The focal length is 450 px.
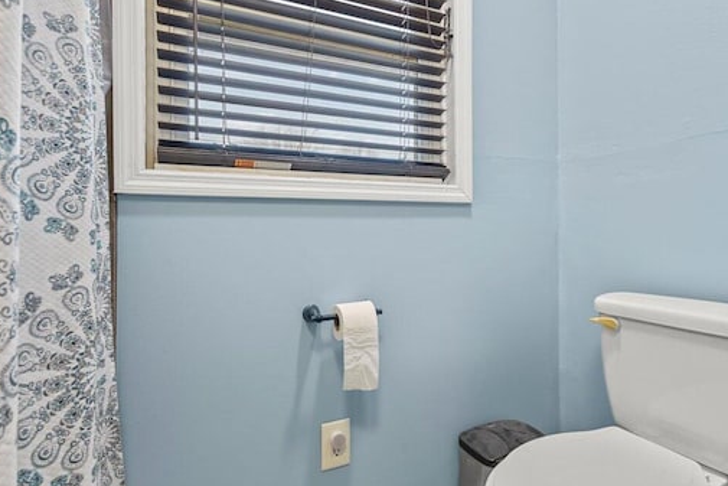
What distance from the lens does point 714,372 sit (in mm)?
916

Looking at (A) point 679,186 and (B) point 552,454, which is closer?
(B) point 552,454

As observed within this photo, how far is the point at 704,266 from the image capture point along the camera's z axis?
3.58 feet

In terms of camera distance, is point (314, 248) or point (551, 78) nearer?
point (314, 248)

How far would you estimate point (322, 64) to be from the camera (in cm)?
116

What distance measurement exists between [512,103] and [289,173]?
75 centimetres

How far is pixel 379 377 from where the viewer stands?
121cm

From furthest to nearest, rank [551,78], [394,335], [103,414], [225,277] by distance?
[551,78] → [394,335] → [225,277] → [103,414]

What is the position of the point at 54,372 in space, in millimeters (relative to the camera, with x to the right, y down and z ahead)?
(-455, 190, 667)

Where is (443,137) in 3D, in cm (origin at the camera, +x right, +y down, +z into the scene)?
(24, -32, 133)

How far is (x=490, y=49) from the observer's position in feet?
4.40

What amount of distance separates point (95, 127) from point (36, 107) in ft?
0.50

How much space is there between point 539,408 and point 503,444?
0.30 m

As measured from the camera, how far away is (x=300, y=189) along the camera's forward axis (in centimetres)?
109

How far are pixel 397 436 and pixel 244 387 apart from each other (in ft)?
1.48

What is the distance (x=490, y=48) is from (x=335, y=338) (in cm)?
98

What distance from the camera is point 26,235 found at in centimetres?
62

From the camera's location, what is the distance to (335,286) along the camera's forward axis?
1150mm

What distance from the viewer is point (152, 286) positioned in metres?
0.98

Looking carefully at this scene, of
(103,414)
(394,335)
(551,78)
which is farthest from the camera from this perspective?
(551,78)

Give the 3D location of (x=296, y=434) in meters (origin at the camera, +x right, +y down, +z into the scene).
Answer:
(-0.17, 0.47, 1.11)

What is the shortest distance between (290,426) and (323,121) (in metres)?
0.78

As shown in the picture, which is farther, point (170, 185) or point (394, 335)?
point (394, 335)
